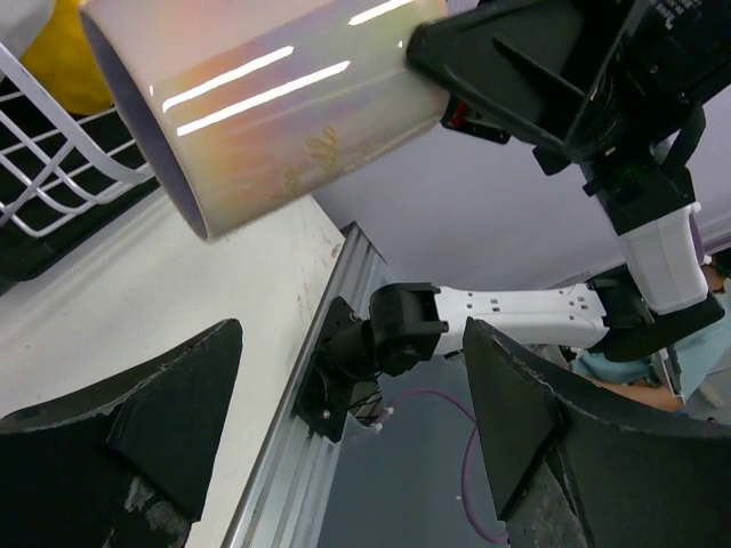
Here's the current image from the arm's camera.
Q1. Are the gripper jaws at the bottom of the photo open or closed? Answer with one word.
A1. Open

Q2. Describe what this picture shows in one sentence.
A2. A wrist camera looks past two black gripper jaws at a white tabletop with a white wire rack, while another robot arm holds a shiny, pale pearly cup.

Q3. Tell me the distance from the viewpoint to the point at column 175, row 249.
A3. 0.430m

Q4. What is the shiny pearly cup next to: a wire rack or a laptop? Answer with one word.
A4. Rack

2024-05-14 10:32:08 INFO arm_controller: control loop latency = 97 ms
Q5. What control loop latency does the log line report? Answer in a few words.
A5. 97 ms

